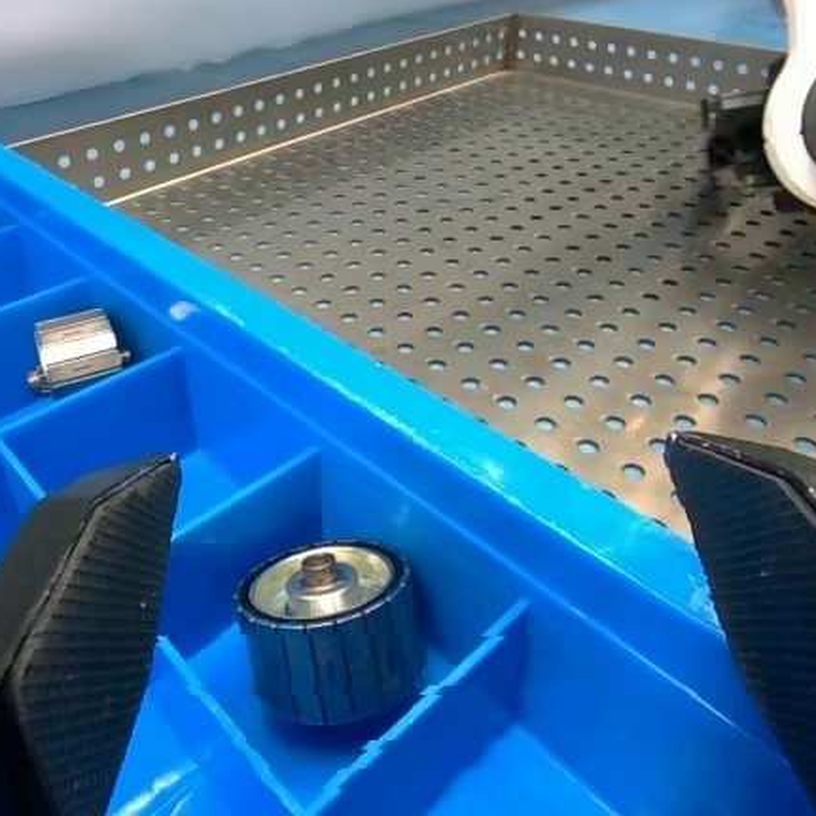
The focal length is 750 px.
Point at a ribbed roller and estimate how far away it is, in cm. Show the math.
Pixel: (324, 631)
Opposite edges: (314, 546), (352, 724)
Span in the image = sqrt((352 - 314)^2 + (724 - 546)^2) = 182 px
True span ≈ 3.5 cm
Distance from the camera = focal length * true span / span in the image = 750 * 3.5 / 182 = 14.4 cm
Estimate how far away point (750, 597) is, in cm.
8.4
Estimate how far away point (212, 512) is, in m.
0.15
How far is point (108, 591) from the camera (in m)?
0.08
